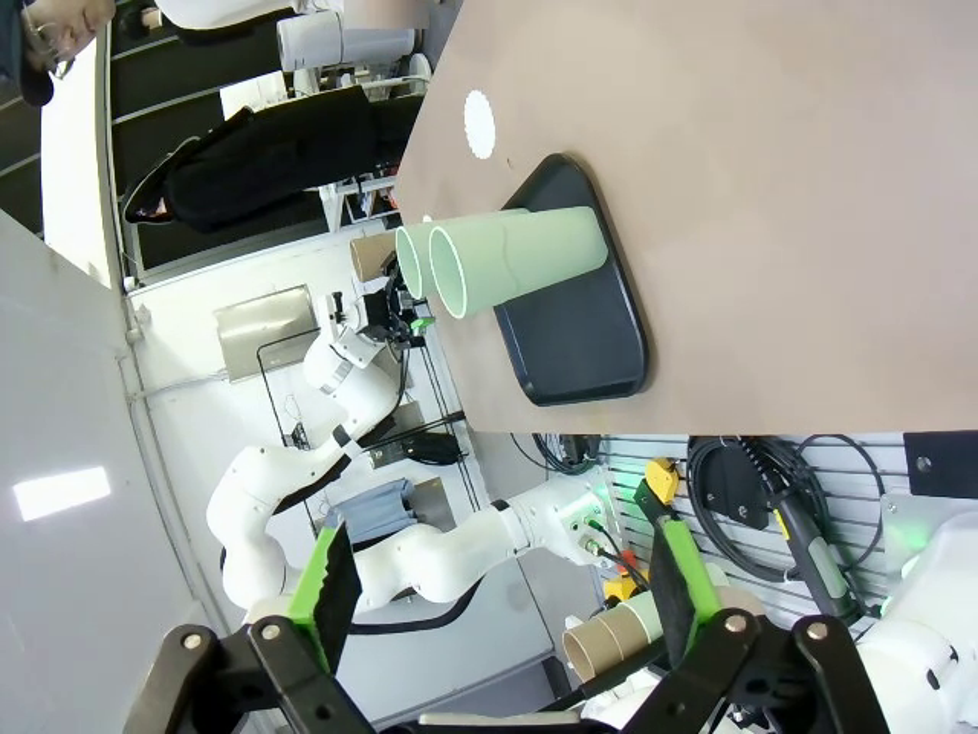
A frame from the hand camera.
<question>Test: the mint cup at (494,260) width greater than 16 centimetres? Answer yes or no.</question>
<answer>No</answer>
